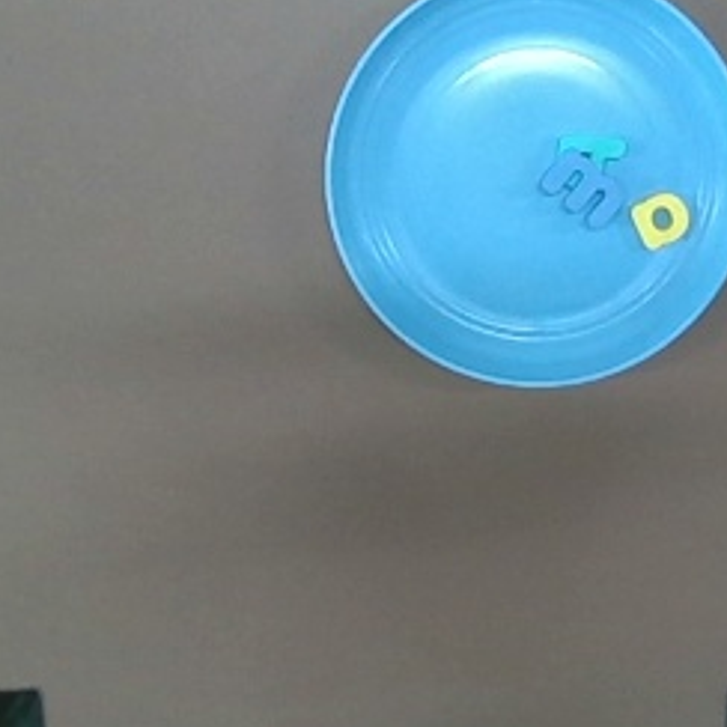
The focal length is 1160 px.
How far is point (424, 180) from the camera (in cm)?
54.8
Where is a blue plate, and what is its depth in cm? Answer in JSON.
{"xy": [543, 168], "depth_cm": 54.8}
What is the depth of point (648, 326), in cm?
54.8
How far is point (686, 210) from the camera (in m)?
0.545
